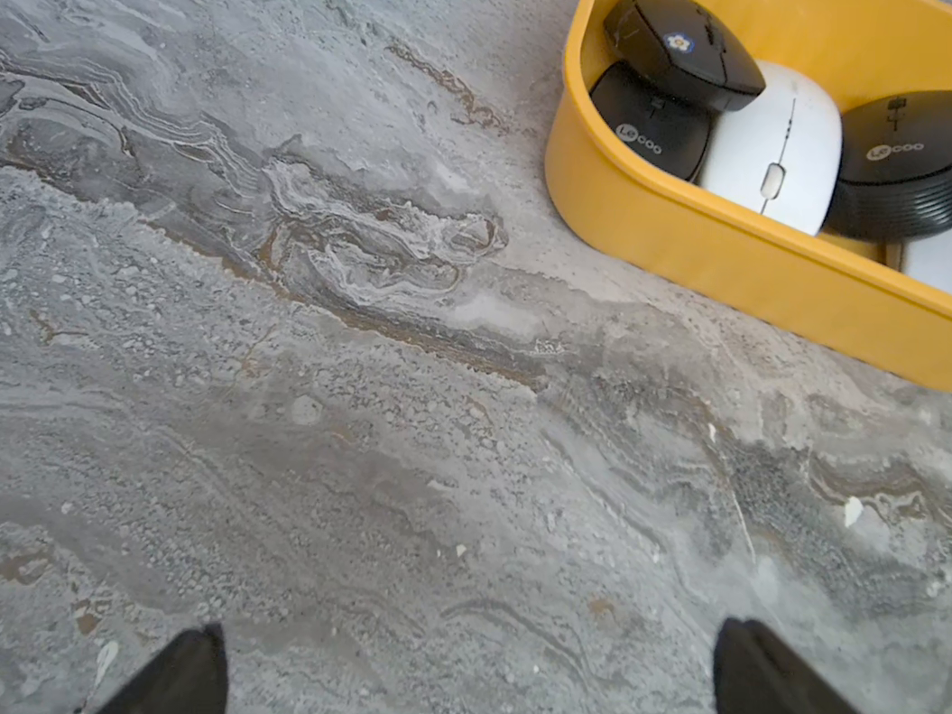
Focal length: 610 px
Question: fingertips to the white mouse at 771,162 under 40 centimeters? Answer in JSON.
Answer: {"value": true}

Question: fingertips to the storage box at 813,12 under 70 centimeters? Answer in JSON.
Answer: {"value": true}

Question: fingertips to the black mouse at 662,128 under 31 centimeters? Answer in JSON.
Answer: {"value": true}

